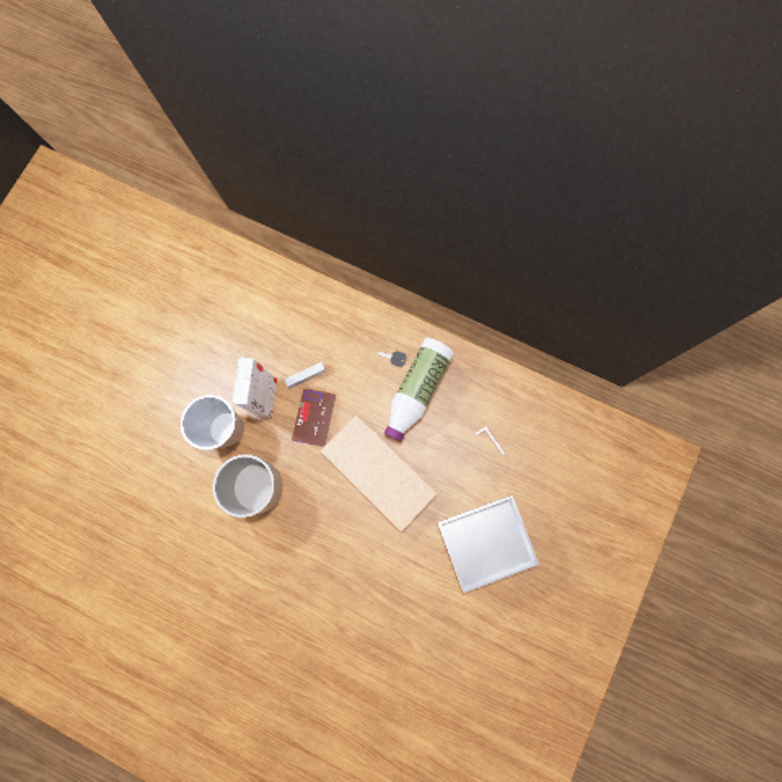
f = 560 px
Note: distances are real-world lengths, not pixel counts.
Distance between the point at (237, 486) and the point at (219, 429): 9.5 centimetres
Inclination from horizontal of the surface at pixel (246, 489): 0°
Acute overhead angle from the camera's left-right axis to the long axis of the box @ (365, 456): 44°
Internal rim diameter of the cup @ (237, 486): 8.1 centimetres
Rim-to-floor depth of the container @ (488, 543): 3.8 centimetres
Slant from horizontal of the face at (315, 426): 0°
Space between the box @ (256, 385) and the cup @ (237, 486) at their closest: 6.4 centimetres
